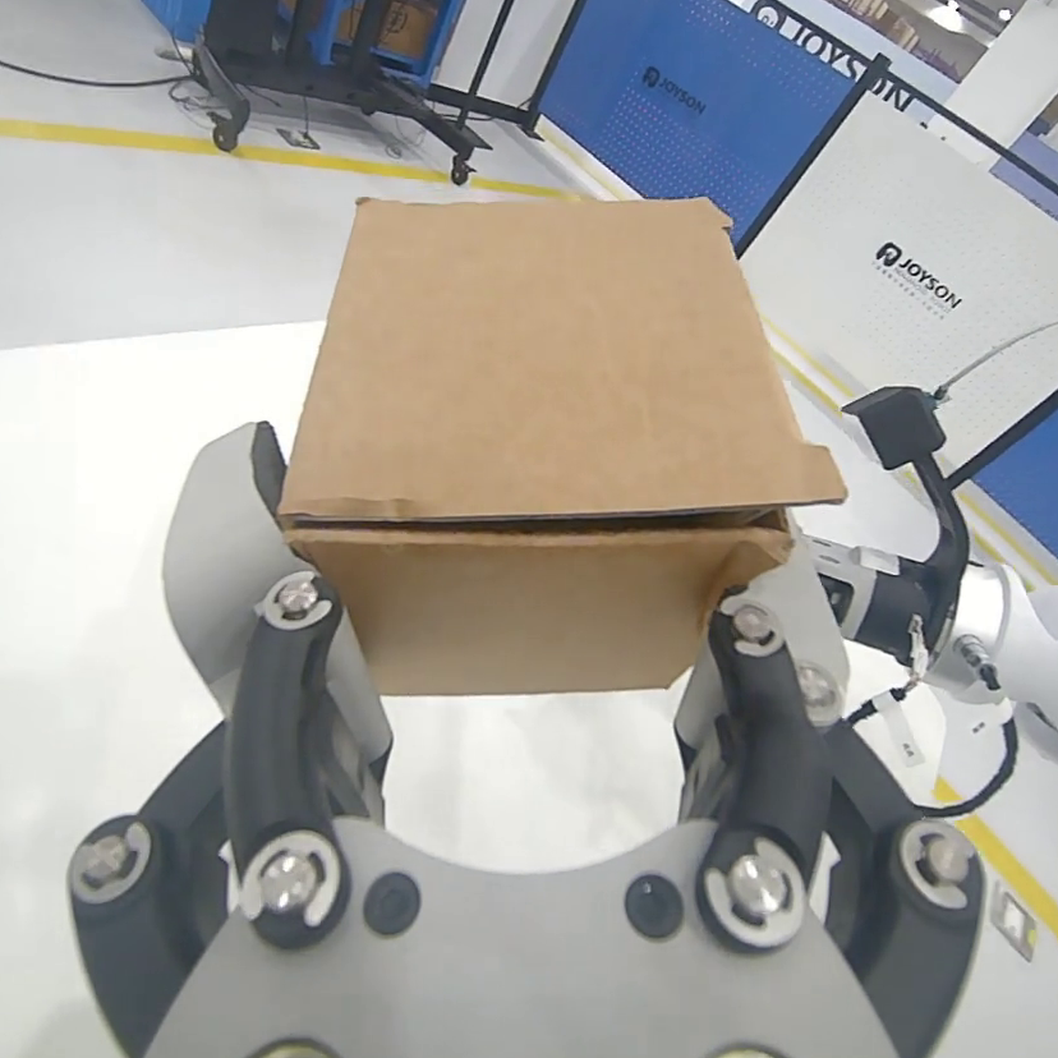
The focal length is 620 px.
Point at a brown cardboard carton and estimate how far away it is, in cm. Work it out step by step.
Pixel: (546, 446)
Opposite edges: (293, 447), (810, 445)
Size in pixels = √((810 - 293)² + (447 - 445)²) = 517 px
Physical size ≈ 8.2 cm
Depth = focal length · physical size / size in pixels = 620 · 8.2 / 517 = 9.8 cm
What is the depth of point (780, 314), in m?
2.897
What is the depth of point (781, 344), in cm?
292.2
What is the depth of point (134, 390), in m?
0.361
